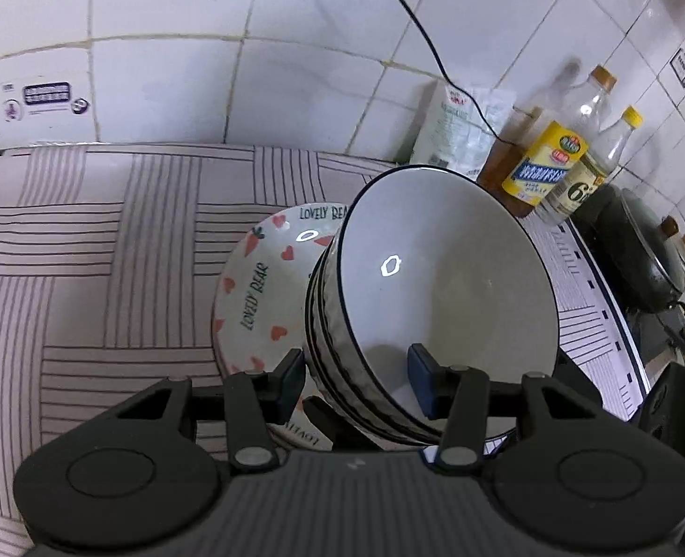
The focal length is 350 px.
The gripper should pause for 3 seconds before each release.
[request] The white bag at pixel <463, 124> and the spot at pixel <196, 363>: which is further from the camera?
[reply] the white bag at pixel <463, 124>
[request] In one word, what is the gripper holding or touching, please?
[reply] Bowls
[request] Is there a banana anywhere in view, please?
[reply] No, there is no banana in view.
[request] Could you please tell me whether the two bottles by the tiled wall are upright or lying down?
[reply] Standing upright
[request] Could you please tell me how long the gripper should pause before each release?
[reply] The gripper should pause for 3 seconds before each release.
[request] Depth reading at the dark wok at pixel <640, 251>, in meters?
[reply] around 0.457 metres
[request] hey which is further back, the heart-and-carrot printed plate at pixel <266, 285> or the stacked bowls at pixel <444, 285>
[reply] the heart-and-carrot printed plate
